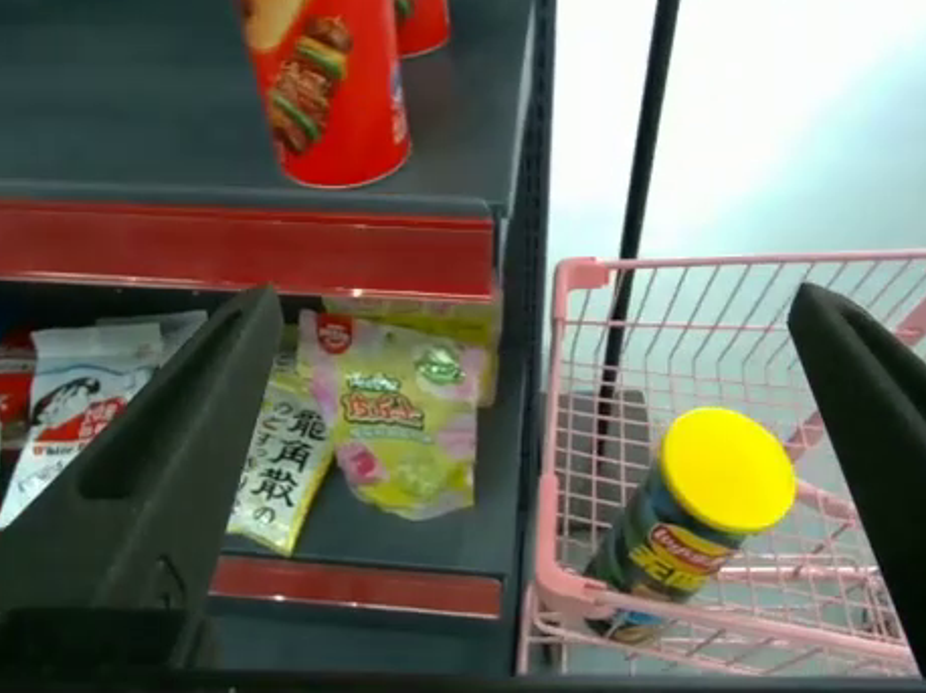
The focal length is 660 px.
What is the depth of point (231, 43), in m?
0.442
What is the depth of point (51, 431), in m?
0.688
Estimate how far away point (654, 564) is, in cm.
37.5
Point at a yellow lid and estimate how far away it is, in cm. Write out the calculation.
Location: (728, 467)
Opposite edges: (664, 439), (790, 502)
Apparent span = √((790 - 664)² + (502 - 439)²) = 141 px
Actual span ≈ 6.8 cm
Distance from the camera = focal length × actual span / apparent span = 660 × 6.8 / 141 = 31.8 cm
